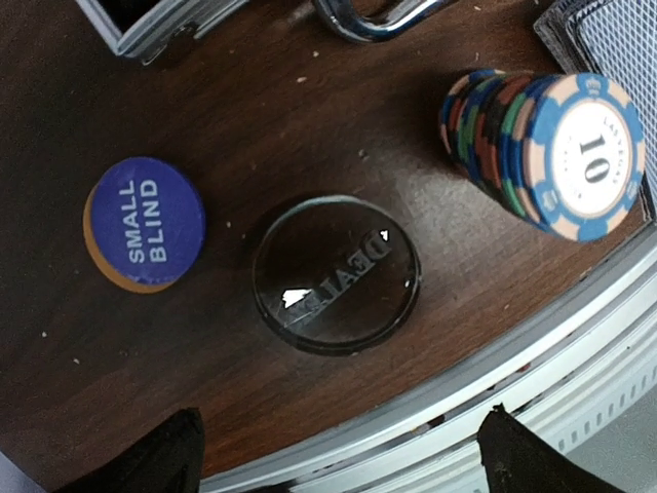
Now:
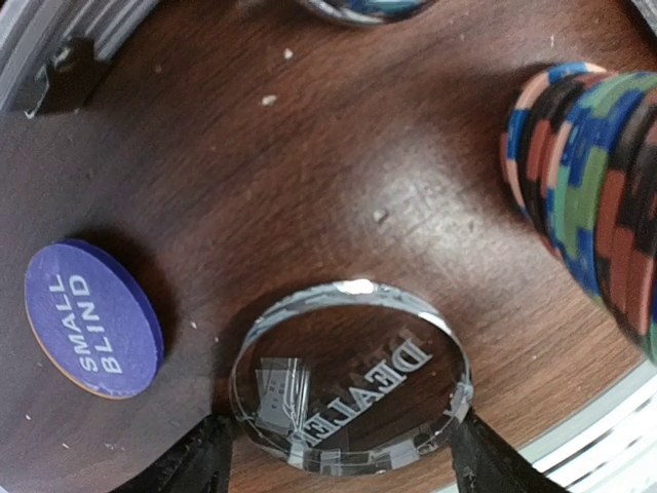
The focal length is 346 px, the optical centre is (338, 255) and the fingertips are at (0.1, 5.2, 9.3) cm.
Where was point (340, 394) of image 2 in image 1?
[329, 275]
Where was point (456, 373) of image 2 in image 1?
[410, 266]
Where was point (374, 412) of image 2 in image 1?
[351, 294]
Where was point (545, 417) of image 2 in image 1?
[482, 329]
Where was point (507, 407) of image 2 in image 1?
[450, 312]
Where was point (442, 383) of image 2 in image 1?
[400, 274]
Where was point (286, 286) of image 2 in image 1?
[299, 196]
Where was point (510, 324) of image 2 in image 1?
[448, 238]
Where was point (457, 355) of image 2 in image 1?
[410, 250]
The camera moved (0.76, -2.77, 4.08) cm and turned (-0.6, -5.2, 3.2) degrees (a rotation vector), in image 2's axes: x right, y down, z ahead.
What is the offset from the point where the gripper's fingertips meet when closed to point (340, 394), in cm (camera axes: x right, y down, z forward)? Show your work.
Match in image 1: (329, 275)
Lens distortion: small
Without the rotation = (329, 275) rotated by (0.6, 5.2, -3.2) degrees = (361, 271)
Shift in y = 271 - 394 = -123 px
Pixels from centre = 271 - 255 = 16 px
Depth = (focal length * move down - pixels from centre * move ahead) / shift = (346 * (-2.77) - 16 * 4.08) / (-123) = (-958.42 - 65.28) / (-123) = -1023.7 / (-123) = 8.3 cm
Right of the camera: about 0.1 cm
Down from the camera: about 3.5 cm
From the fingertips = (right, down, depth) - fingertips = (0.1, 3.5, 8.3) - (0.1, 5.2, 9.3) = (0.0, -1.7, -1.0) cm
Between the fingers? no
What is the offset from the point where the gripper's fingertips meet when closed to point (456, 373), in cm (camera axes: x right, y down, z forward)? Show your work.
Match in image 1: (410, 266)
Lens distortion: too large to triangulate
Depth: about 7.7 cm
Right of the camera: about 2.9 cm
Down from the camera: about 2.8 cm
From the fingertips = (right, down, depth) - fingertips = (2.9, 2.8, 7.7) - (0.1, 5.2, 9.3) = (2.8, -2.4, -1.6) cm
Between the fingers? no
